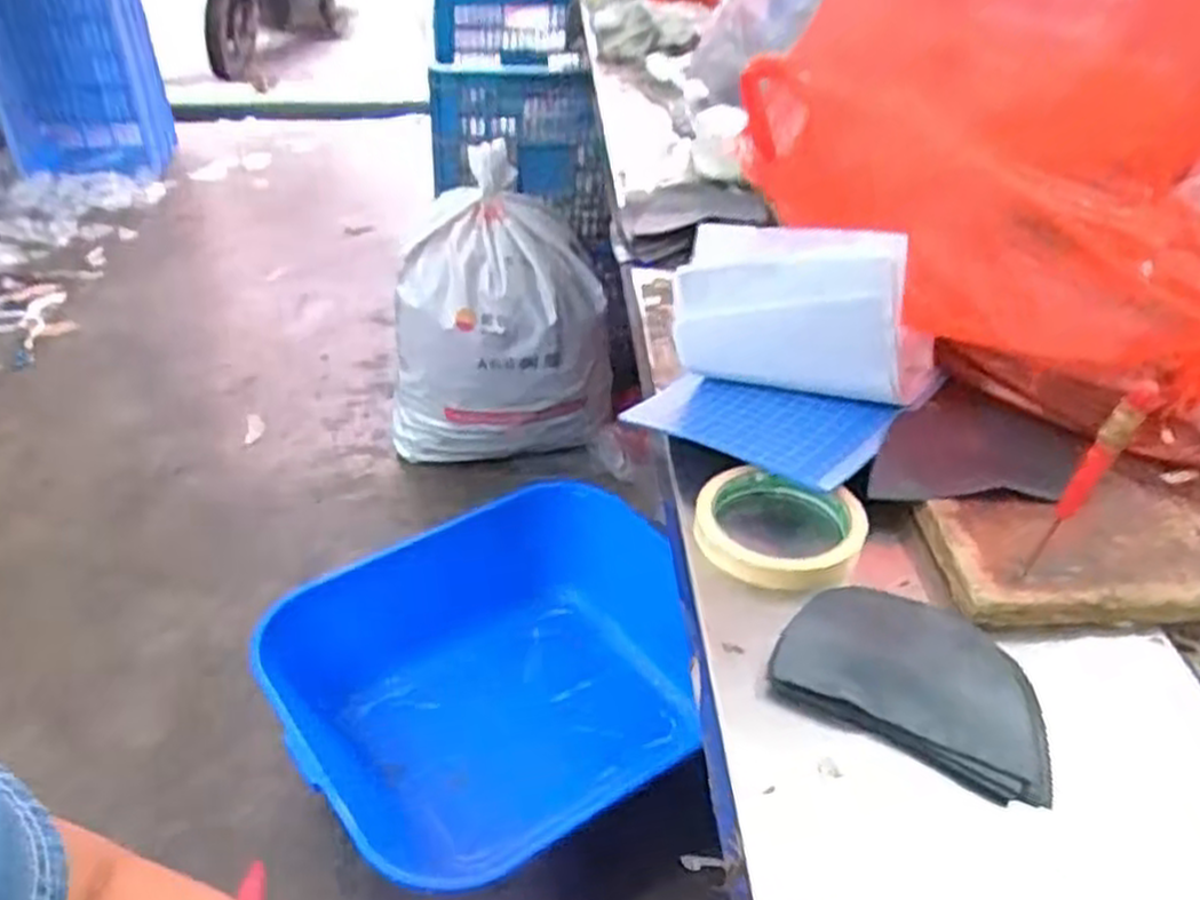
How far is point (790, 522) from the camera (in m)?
0.500
